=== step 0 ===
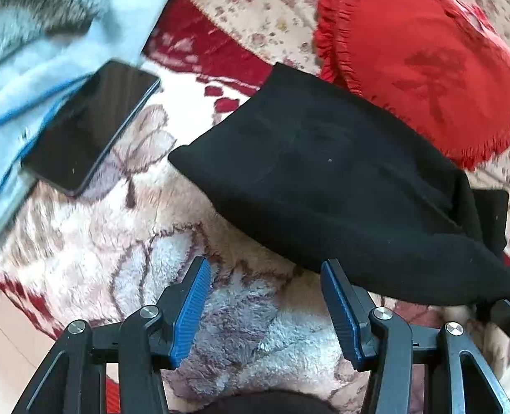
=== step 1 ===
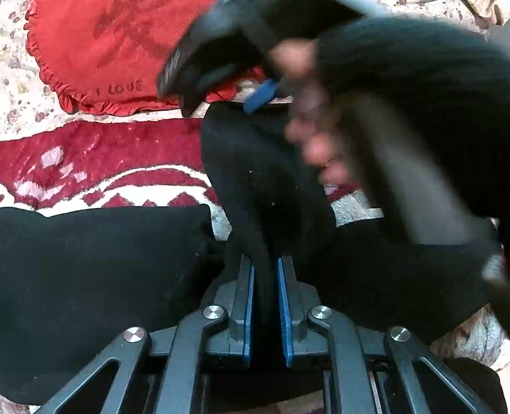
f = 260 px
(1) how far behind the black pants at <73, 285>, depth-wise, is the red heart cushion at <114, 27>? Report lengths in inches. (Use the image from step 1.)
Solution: Something like 3.8 inches.
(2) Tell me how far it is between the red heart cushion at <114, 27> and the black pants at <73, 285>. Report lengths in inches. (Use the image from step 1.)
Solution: My estimate is 11.5 inches.
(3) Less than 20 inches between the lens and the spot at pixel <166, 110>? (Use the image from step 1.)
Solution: yes
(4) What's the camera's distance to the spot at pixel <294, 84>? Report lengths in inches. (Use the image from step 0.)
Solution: The camera is 11.6 inches from the spot at pixel <294, 84>.
